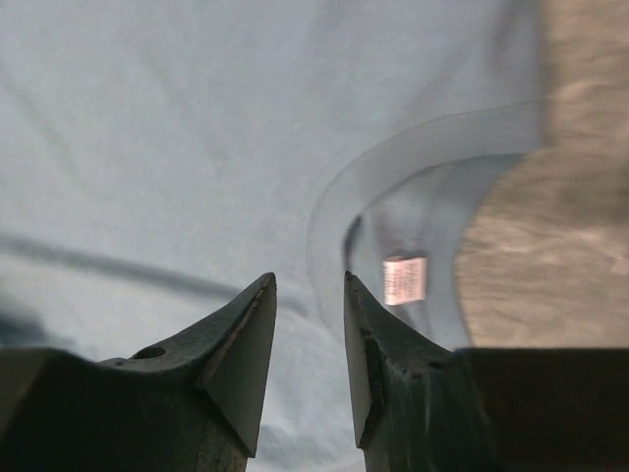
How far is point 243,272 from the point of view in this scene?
0.255 m

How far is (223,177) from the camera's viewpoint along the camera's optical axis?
0.752ft

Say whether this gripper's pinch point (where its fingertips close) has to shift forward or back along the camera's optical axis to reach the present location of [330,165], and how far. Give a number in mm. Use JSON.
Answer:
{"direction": "forward", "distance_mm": 54}

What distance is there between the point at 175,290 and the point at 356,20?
217mm

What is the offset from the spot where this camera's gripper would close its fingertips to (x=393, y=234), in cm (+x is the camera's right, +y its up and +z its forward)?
(4.4, 1.8, 5.9)

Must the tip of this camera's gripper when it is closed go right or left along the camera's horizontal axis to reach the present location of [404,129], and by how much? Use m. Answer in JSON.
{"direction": "right", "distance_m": 0.044}

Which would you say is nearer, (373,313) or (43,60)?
(373,313)

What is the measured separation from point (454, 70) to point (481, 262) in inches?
3.71

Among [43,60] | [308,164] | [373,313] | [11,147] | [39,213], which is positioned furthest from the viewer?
[39,213]

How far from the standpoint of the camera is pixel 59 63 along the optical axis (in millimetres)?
234

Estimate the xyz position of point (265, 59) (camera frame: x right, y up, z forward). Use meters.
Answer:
(-0.028, 0.087, 0.192)

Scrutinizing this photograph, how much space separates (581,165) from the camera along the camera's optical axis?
0.543ft

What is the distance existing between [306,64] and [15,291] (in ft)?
1.178

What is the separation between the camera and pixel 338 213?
21.4 centimetres

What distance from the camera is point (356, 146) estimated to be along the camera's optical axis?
19.5 centimetres

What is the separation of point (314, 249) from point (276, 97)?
87 millimetres

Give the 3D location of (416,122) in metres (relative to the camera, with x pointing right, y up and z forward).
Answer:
(0.044, 0.052, 0.181)

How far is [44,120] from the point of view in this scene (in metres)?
0.258

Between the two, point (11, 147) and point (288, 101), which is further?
point (11, 147)

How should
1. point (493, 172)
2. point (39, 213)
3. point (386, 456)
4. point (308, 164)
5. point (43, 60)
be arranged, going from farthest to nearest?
1. point (39, 213)
2. point (43, 60)
3. point (308, 164)
4. point (493, 172)
5. point (386, 456)

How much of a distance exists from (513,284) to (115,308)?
0.977 ft

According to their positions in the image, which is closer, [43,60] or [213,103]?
[213,103]

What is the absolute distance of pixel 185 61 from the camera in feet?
0.677

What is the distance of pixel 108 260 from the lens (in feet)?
0.971

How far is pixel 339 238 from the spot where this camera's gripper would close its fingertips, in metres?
0.074

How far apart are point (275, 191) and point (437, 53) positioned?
10.9 centimetres

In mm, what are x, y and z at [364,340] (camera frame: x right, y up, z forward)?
(9, -23, 84)
